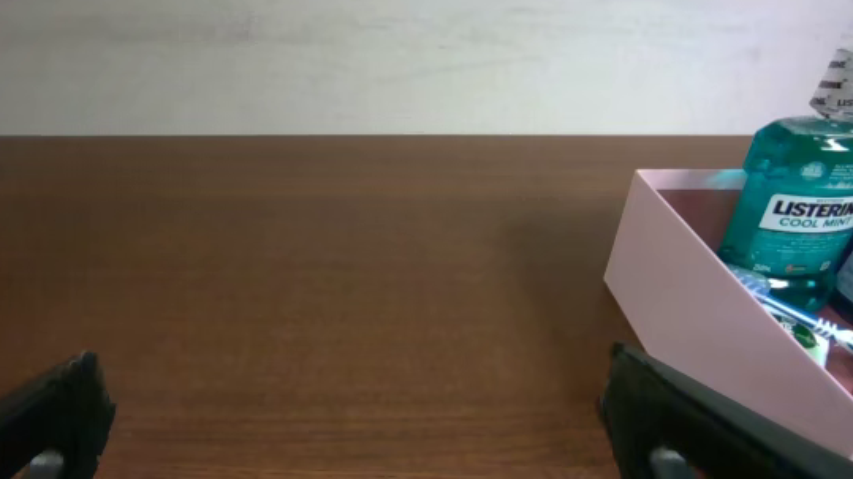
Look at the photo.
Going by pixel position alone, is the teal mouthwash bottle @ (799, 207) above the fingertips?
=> yes
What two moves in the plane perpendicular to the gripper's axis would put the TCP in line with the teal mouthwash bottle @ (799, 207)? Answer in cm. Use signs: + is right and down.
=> [25.8, 6.5]
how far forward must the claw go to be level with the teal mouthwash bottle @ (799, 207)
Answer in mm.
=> 194
